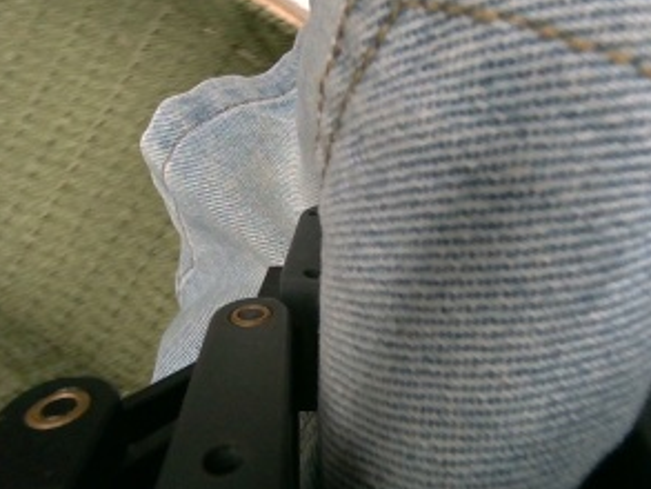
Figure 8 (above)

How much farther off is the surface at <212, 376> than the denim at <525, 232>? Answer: About 21 millimetres.
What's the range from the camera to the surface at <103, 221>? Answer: About 357 millimetres.
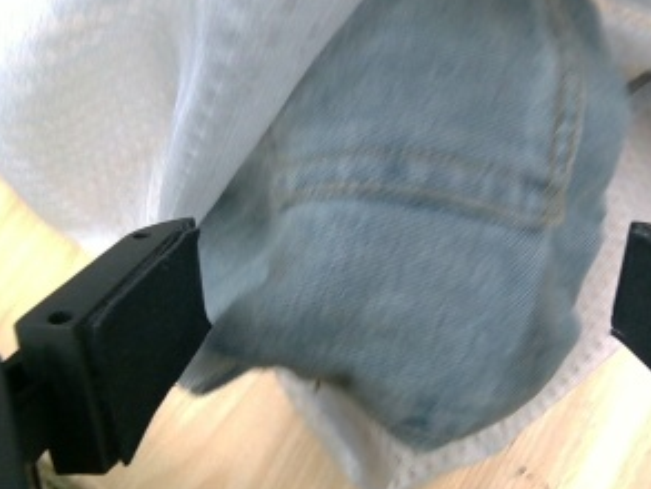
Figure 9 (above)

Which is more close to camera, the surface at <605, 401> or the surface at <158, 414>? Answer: The surface at <605, 401>.
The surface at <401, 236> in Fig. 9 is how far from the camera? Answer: About 83 millimetres.
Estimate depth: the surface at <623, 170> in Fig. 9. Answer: About 207 millimetres.
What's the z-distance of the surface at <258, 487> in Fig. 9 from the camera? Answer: About 201 millimetres.
